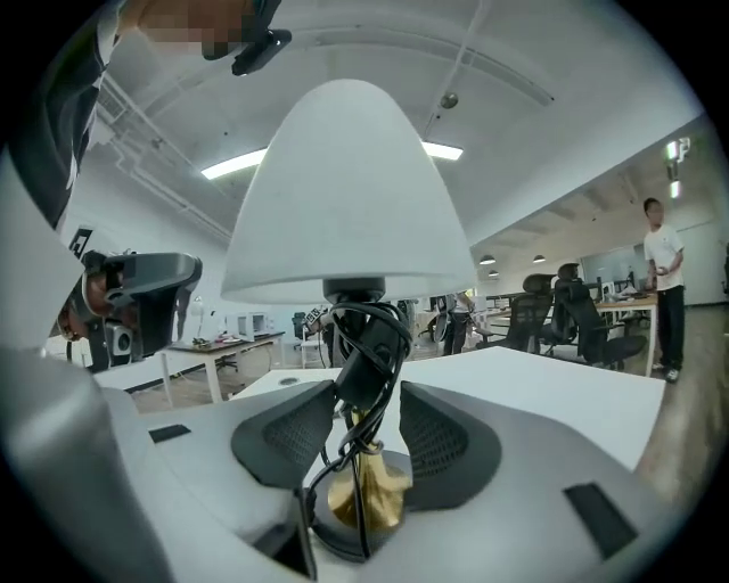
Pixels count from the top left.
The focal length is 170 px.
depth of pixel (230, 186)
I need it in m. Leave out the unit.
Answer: 2.507
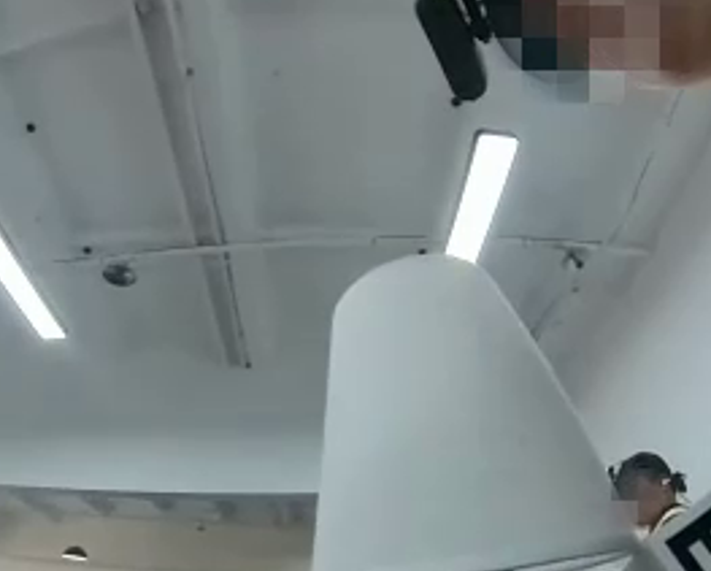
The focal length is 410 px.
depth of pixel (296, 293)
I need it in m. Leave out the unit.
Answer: 3.120
